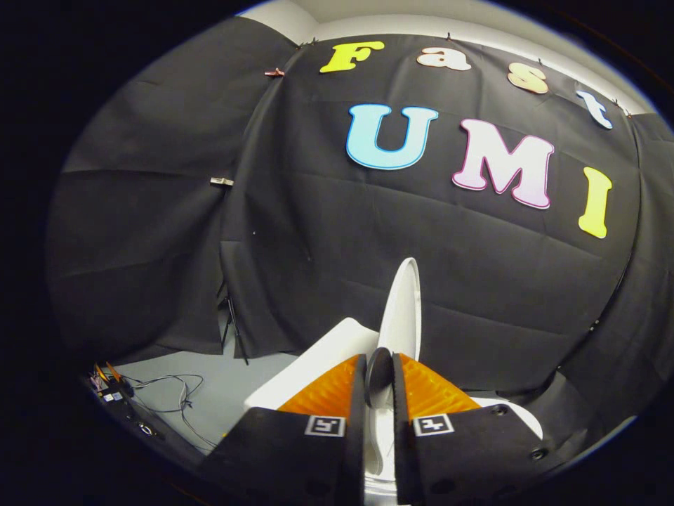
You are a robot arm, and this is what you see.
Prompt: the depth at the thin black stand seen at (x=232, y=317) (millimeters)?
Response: about 1171 mm

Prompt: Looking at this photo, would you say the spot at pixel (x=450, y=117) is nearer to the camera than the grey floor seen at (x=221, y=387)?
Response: yes

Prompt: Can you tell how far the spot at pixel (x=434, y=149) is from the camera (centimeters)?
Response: about 64.6 cm

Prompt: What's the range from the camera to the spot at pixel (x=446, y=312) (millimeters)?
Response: about 681 mm

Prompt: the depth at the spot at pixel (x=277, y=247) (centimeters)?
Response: about 98.8 cm

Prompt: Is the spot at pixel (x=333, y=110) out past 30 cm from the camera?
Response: yes

